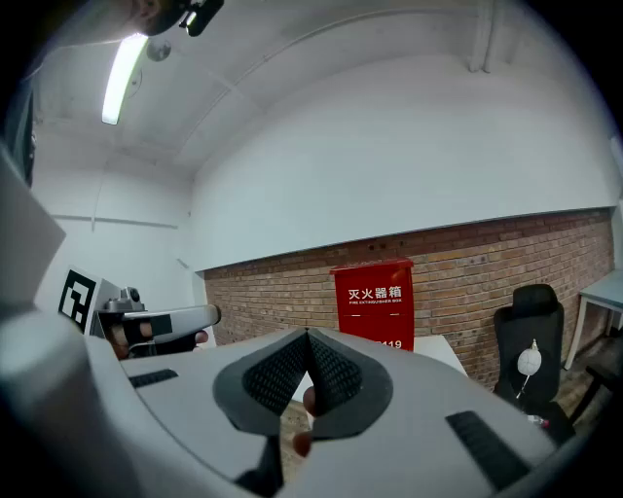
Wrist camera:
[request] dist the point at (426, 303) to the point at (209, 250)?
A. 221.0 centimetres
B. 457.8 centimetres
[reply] A
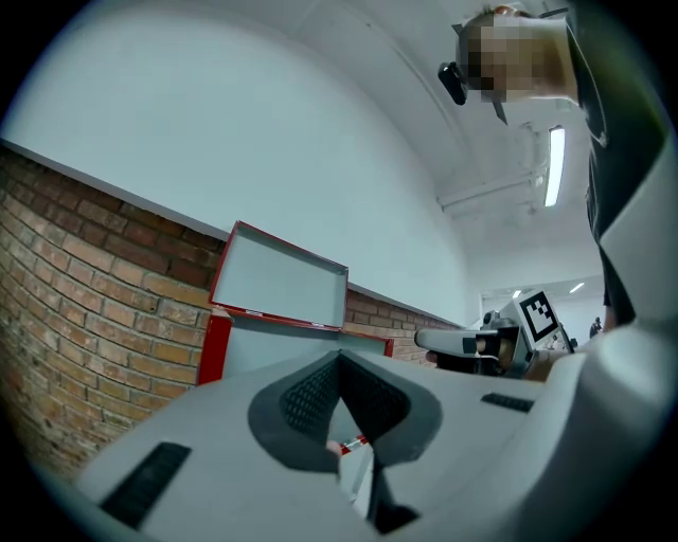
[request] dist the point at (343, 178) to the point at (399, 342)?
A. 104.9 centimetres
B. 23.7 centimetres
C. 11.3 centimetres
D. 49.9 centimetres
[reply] A
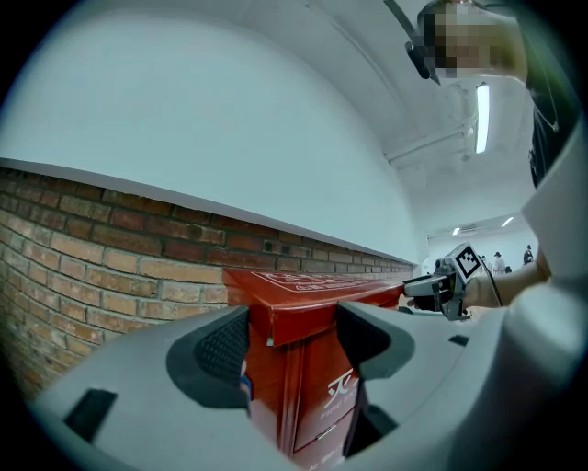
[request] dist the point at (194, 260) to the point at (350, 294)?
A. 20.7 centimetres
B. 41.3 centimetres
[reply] B
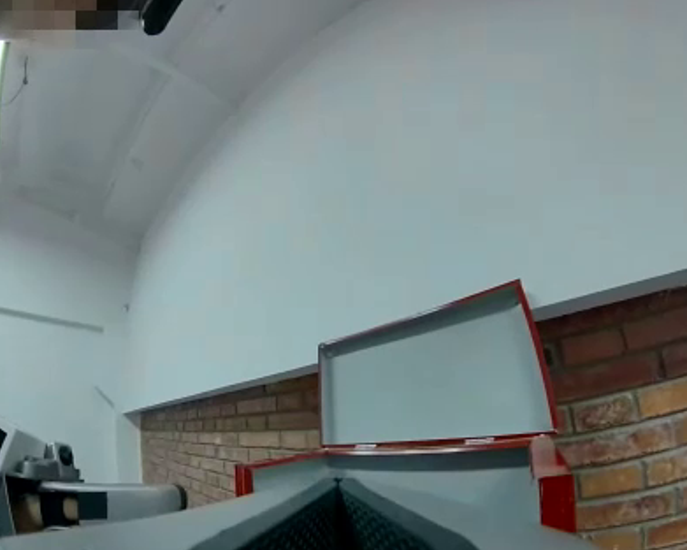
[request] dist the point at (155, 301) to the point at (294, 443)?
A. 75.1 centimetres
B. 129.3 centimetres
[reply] B
